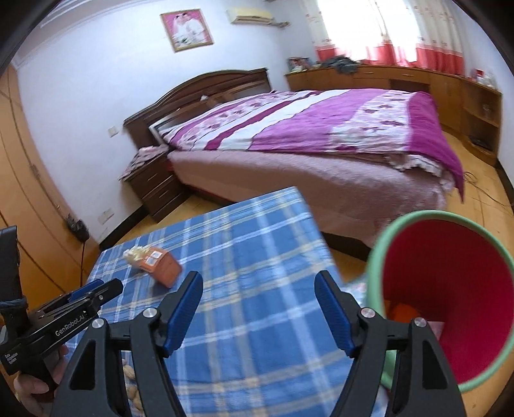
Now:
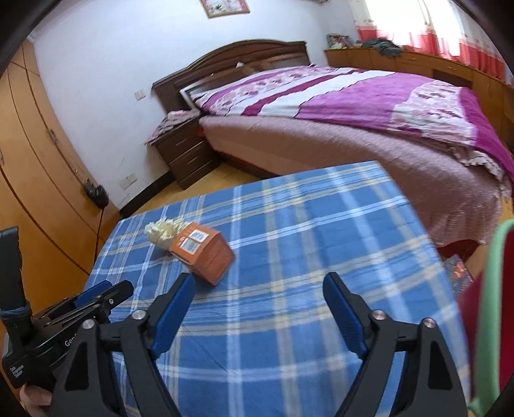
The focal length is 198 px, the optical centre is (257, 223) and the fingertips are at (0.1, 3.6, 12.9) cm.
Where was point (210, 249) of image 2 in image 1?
[163, 263]
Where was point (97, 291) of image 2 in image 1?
[89, 288]
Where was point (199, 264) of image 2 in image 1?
[156, 272]
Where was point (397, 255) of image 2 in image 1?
[291, 257]
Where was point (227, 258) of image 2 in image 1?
[176, 269]
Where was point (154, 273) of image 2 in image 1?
[131, 286]
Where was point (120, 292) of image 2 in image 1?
[110, 289]
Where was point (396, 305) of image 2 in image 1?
[286, 292]
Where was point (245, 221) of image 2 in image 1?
[191, 244]
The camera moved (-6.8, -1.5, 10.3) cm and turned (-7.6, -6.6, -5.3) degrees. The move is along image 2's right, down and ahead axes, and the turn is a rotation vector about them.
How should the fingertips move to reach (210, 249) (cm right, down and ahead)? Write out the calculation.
Match in image 1: (163, 263)
Lens distortion: too large to triangulate
Depth ≈ 18.7 cm
Right of the camera ≈ -4.6 cm
Down from the camera ≈ 2.6 cm
Offset = (right, down, depth) − fingertips = (-4.6, 2.6, 18.7) − (0.1, 3.6, 12.9) = (-4.7, -1.0, 5.8) cm
Between the fingers? no
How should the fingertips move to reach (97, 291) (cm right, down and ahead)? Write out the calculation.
Match in image 1: (89, 288)
Lens distortion: too large to triangulate
Depth ≈ 16.4 cm
Right of the camera ≈ -18.8 cm
Down from the camera ≈ 8.0 cm
Offset = (right, down, depth) − fingertips = (-18.8, 8.0, 16.4) − (0.1, 3.6, 12.9) = (-18.9, 4.4, 3.5) cm
Between the fingers? no
